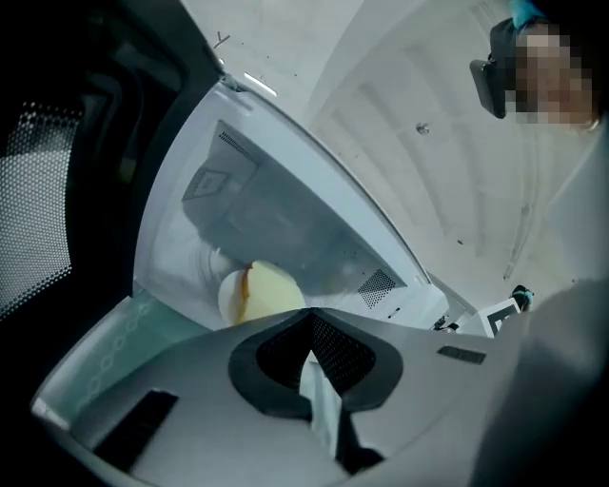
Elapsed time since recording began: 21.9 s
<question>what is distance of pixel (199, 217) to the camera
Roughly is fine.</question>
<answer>Around 8 inches.</answer>
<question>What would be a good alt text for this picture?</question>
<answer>Fisheye view from a gripper camera of a pale yellow item inside an open microwave-like appliance.</answer>
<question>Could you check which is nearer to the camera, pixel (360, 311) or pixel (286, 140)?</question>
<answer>That would be pixel (286, 140).</answer>
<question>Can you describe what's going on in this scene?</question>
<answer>A wrist or gripper camera looks into an open, light-coloured appliance that resembles a microwave, with a pale yellow item with a brown edge inside. A dark perforated door panel is on the left, and a grey gripper fills the bottom of the view. In the upper right there is a pale ceiling and a person whose face is pixelated.</answer>
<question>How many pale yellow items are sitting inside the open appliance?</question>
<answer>Just one.</answer>
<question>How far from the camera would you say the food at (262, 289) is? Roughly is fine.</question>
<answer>It's roughly 7 inches from the lens.</answer>
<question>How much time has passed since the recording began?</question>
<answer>21.9 seconds have passed since the recording began.</answer>
